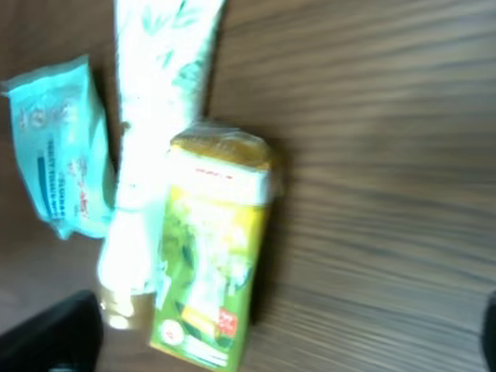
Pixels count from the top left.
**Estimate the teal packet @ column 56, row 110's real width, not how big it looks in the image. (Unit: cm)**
6.8

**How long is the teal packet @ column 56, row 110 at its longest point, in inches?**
4.7

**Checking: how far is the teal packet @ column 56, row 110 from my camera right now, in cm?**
28.6

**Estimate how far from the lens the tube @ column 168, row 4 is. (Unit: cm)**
23.6

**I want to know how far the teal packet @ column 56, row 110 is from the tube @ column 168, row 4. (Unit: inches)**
4.6

